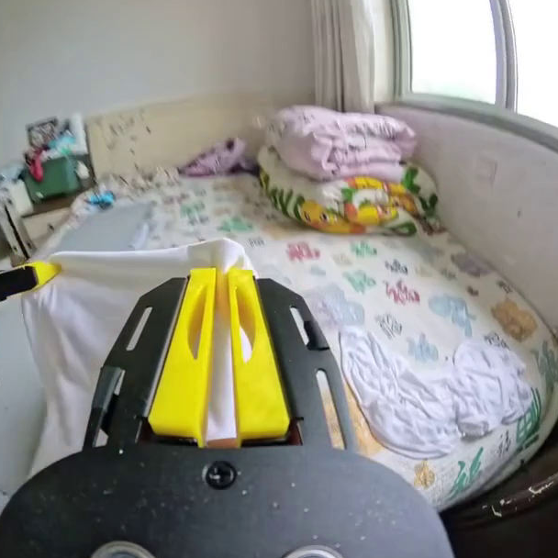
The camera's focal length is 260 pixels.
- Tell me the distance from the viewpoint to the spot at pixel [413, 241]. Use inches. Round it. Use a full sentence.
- The spot at pixel [413, 241] lies at roughly 44 inches from the camera.
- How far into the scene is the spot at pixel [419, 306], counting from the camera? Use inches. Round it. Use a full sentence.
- Along the camera's viewing axis, the spot at pixel [419, 306] is 31 inches out.
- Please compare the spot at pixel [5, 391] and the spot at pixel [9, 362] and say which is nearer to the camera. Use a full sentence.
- In this photo, of the spot at pixel [5, 391] and the spot at pixel [9, 362], the one closer to the camera is the spot at pixel [5, 391].
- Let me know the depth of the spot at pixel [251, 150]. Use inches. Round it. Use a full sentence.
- The z-distance from the camera to the spot at pixel [251, 150] is 83 inches.
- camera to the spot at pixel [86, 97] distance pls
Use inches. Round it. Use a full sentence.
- Measured from the camera, the spot at pixel [86, 97] is 61 inches away.
